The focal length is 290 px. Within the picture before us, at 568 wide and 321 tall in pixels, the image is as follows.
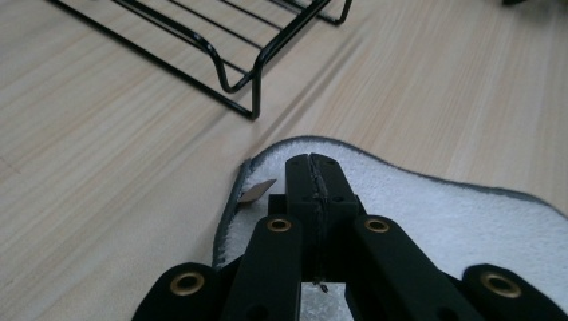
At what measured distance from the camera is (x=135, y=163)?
13.9cm

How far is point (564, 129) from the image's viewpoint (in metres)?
0.182

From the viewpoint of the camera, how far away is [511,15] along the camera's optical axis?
9.54 inches

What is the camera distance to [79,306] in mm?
107

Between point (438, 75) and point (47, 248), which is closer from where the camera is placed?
point (47, 248)

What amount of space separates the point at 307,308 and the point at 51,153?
136 millimetres

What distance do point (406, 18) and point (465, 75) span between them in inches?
2.62

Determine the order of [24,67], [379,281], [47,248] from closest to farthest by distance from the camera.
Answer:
[379,281] → [47,248] → [24,67]

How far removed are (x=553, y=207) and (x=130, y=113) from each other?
22.9 cm

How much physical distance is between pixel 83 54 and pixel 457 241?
0.227m

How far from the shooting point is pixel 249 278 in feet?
0.178

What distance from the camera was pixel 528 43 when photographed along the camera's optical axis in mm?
225

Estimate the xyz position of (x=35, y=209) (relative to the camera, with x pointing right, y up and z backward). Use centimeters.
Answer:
(-10.6, -2.1, -12.3)

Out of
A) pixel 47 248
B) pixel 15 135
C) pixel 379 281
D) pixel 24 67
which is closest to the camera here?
pixel 379 281

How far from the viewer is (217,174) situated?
0.140 m

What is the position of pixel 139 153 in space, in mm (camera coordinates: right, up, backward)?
(-70, 3, -142)

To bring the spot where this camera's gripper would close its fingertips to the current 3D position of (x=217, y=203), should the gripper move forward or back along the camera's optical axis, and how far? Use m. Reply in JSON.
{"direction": "forward", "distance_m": 0.020}

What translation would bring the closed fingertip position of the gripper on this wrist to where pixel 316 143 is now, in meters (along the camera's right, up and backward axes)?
(0.008, 0.015, -0.042)

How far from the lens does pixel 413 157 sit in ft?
0.519

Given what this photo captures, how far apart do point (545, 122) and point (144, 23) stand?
267mm

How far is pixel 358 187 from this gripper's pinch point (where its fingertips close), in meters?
0.034

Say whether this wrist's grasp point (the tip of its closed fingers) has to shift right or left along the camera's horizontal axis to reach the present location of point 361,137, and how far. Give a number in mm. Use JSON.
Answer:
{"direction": "right", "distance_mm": 33}

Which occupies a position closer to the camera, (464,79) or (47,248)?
(47,248)

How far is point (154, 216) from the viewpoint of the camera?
0.417 feet

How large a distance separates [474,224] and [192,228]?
0.443 ft

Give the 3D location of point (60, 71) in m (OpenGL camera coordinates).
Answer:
(-0.125, 0.050, -0.162)

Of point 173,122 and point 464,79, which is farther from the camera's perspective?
point 464,79
